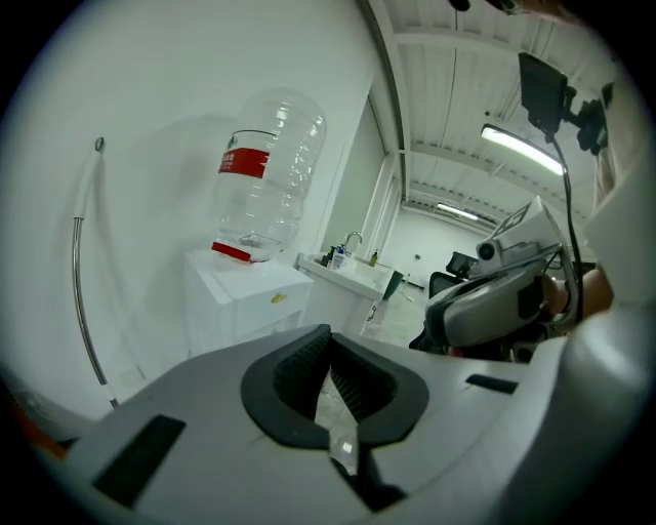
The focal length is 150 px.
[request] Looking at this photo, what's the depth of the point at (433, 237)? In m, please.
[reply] 4.290
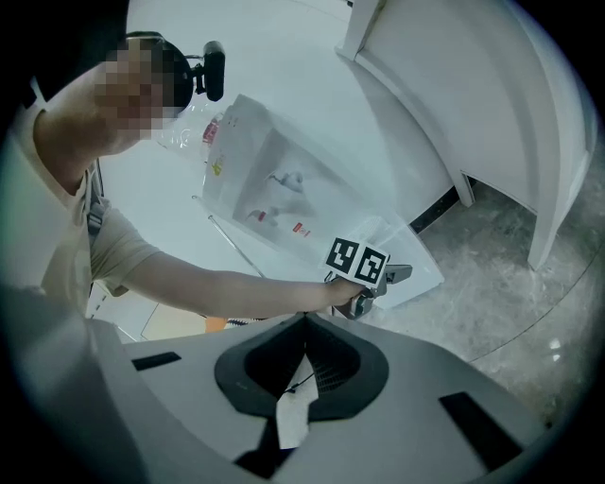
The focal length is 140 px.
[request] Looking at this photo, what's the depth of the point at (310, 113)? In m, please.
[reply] 0.398
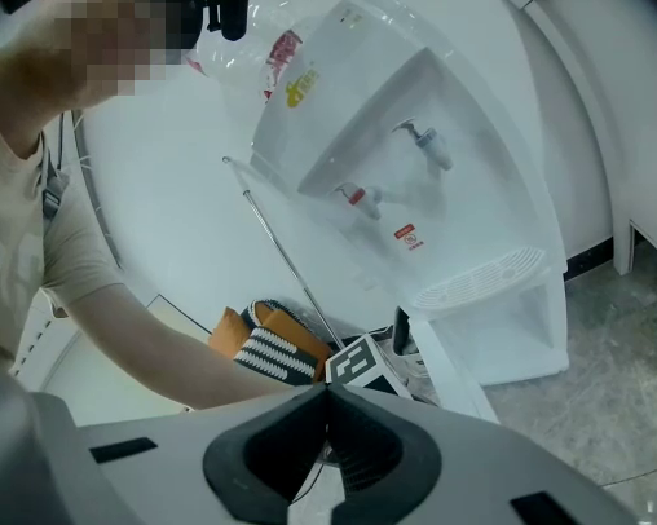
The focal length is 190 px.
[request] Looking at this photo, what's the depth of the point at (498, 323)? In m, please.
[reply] 0.367
